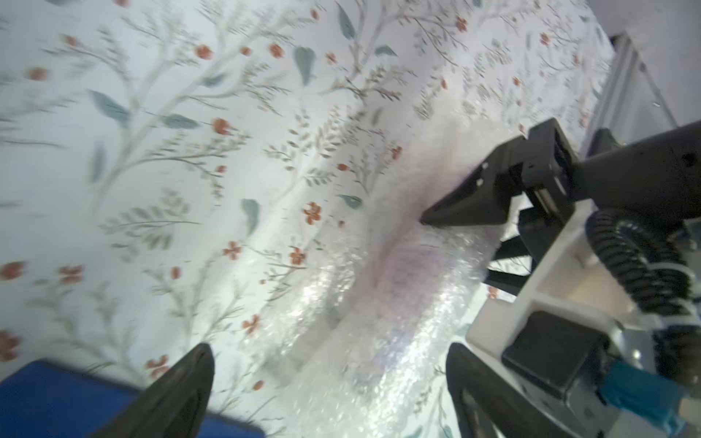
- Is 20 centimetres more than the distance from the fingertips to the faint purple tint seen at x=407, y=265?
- Yes.
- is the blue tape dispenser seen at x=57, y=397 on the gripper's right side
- No.
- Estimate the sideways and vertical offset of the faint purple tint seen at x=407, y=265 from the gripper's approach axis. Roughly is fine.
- Move 7 centimetres right and 5 centimetres down.
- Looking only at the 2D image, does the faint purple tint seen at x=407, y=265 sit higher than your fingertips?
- Yes.
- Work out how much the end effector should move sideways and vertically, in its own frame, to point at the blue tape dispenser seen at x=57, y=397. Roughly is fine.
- Shift 16 centimetres left and 6 centimetres down.
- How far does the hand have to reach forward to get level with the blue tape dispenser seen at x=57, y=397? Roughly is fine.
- 2 centimetres in the pointing direction.
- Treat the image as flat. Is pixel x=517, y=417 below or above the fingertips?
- Pixel x=517, y=417 appears below the fingertips in the image.
